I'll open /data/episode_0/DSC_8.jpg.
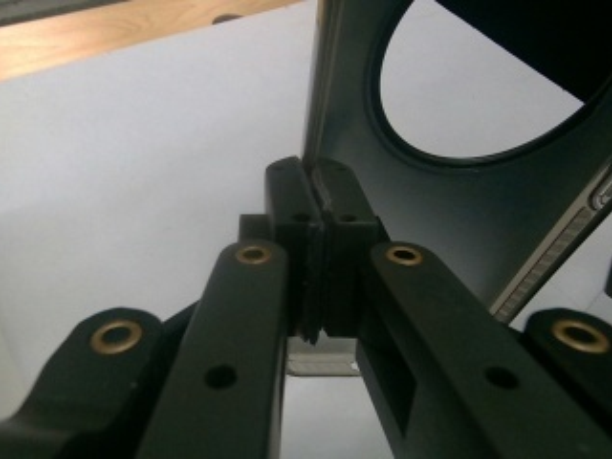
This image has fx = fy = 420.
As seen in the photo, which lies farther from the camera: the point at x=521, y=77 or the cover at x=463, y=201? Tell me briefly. The point at x=521, y=77 is deeper.
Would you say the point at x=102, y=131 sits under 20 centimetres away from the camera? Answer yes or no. No
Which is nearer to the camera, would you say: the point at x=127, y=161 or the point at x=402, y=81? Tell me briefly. Should be the point at x=127, y=161.
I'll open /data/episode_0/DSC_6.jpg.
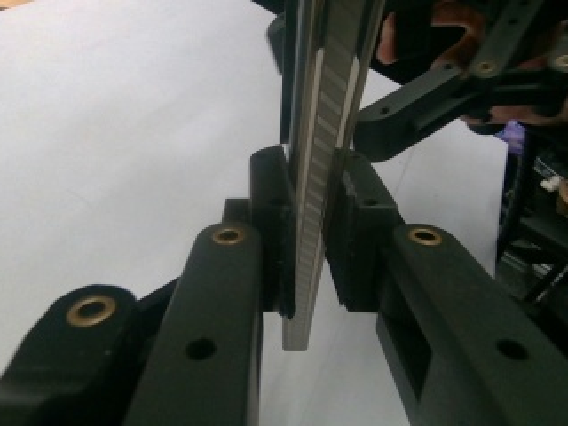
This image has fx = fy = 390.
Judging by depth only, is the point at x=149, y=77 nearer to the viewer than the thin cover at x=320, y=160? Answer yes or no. No
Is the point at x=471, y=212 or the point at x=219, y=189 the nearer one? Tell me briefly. The closer one is the point at x=219, y=189.
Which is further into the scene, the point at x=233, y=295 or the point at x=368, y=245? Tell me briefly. The farther one is the point at x=368, y=245.
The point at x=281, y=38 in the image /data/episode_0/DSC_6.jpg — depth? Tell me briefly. The depth is 16.9 centimetres.
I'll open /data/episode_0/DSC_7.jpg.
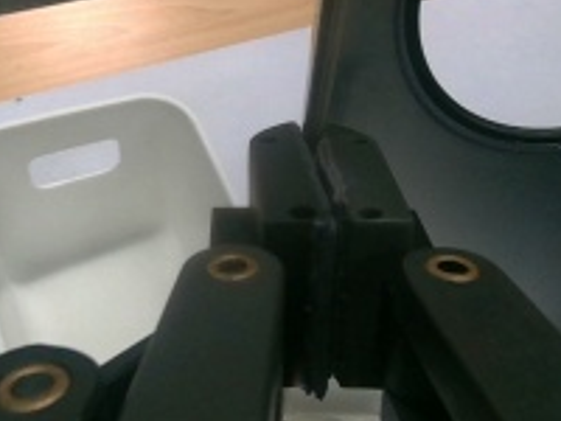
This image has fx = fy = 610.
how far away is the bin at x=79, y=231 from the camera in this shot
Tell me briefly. Approximately 29.7 centimetres.
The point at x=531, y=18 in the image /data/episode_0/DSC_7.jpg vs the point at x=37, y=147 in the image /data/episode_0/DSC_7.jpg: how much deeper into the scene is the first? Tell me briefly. 24.6 centimetres farther.
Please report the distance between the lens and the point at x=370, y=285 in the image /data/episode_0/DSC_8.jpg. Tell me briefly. Somewhere near 7.9 centimetres.
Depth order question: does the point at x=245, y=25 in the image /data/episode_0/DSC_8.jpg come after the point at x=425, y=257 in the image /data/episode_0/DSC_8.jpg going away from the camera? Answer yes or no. Yes
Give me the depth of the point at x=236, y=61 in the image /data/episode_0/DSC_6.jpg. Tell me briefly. 41.2 centimetres, roughly.
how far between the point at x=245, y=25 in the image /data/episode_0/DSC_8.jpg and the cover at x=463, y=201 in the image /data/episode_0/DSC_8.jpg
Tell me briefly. They're about 34.3 centimetres apart.
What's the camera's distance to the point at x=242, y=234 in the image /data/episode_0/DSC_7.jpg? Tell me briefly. The camera is 9.4 centimetres from the point at x=242, y=234 in the image /data/episode_0/DSC_7.jpg.
